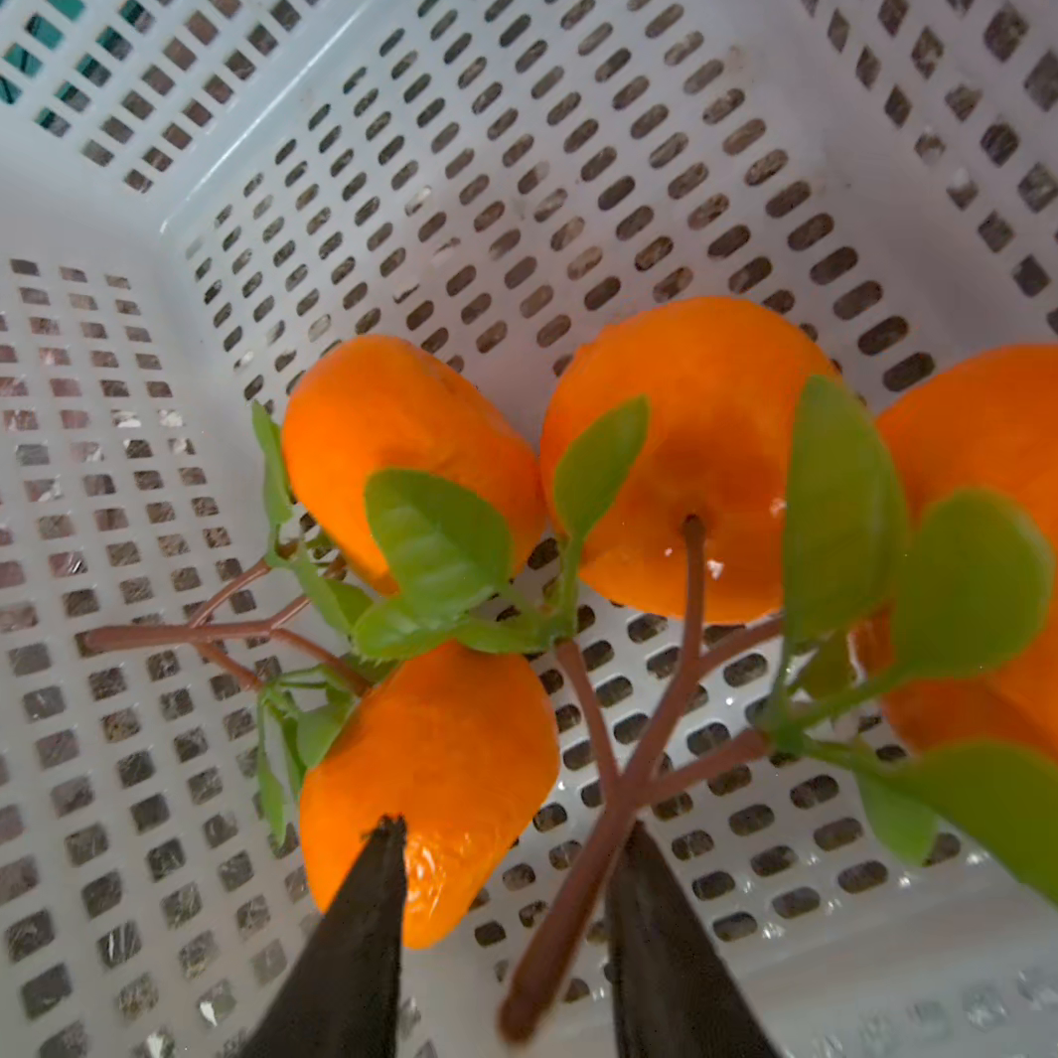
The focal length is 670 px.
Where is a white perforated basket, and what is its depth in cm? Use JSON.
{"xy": [134, 128], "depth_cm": 21.5}
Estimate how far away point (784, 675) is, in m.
0.105
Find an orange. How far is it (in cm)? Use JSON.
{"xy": [445, 753], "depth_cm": 13.4}
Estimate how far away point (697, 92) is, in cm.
17.8
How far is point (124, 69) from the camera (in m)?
0.200
